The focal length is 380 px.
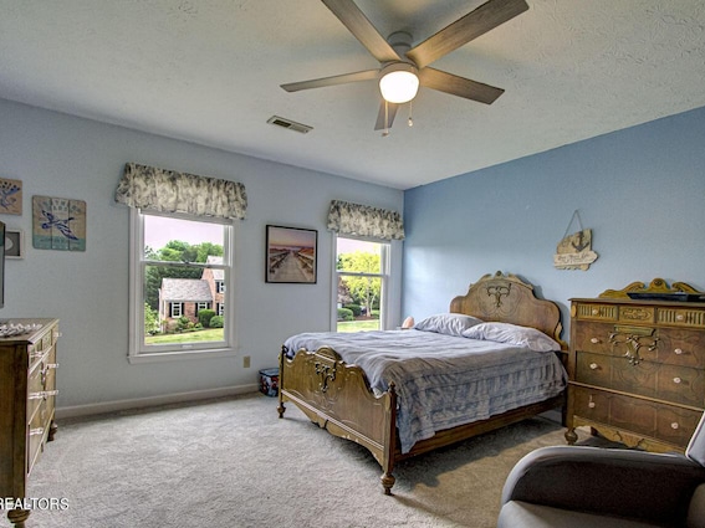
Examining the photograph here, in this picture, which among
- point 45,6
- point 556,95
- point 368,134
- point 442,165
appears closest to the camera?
point 45,6

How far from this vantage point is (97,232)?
11.0 ft

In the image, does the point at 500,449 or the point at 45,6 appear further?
the point at 500,449

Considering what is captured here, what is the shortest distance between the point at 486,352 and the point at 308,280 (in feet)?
7.54

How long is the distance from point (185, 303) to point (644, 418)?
12.8 feet

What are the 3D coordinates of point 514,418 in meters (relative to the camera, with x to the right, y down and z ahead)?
(1.27, 1.21, 2.97)

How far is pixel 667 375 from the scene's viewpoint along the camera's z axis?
8.21 feet

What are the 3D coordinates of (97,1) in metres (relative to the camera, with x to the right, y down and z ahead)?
(-1.23, -1.27, 1.85)

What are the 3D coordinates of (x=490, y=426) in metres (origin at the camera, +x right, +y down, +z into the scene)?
(1.02, 1.20, 2.78)

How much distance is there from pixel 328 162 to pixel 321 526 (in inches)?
134

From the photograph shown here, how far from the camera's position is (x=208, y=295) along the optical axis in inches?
154

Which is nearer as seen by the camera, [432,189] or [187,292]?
[187,292]

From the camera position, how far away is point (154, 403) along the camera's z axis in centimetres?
354

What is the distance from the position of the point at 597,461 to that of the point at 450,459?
151 centimetres

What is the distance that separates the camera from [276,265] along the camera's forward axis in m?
4.27

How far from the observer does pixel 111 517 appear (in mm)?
1912

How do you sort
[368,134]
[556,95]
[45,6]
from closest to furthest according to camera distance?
[45,6]
[556,95]
[368,134]

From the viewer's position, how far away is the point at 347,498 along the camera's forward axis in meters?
2.12

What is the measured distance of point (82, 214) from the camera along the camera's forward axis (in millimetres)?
3266

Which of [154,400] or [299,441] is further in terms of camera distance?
[154,400]

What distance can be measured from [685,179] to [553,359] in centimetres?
170

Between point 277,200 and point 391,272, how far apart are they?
6.17 ft

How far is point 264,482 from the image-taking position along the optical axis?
2265 millimetres
